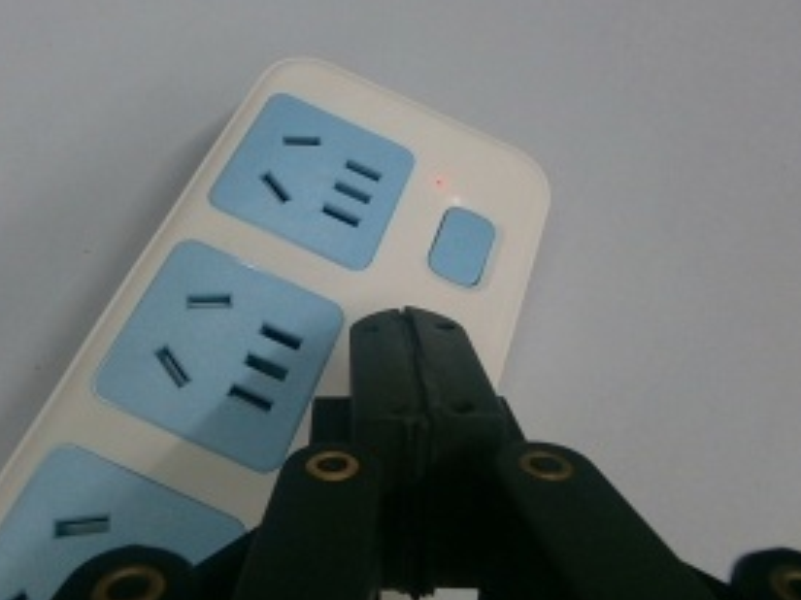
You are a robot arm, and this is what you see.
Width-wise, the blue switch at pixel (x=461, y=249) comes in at twelve millimetres.
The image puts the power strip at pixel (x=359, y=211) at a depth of one hundred twenty-eight millimetres.
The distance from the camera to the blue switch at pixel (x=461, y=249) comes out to one hundred thirty millimetres.
